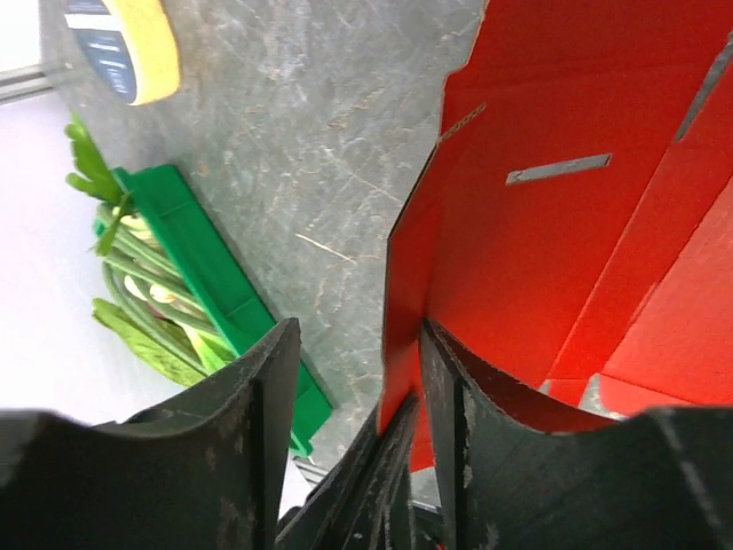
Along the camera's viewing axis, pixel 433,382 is 0.125 m out.
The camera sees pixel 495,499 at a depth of 0.069 m.
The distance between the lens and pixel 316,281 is 0.409 m.
